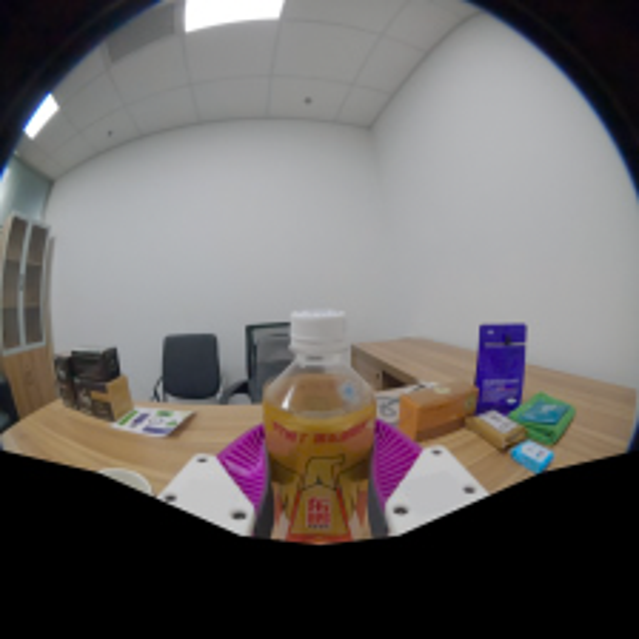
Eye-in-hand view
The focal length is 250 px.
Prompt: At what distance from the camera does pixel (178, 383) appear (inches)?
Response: 49.5 inches

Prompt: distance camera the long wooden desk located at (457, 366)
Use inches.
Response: 30.6 inches

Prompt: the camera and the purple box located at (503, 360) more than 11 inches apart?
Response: yes

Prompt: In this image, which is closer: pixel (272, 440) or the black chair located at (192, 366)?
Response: pixel (272, 440)

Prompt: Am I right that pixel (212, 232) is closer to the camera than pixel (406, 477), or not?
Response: no

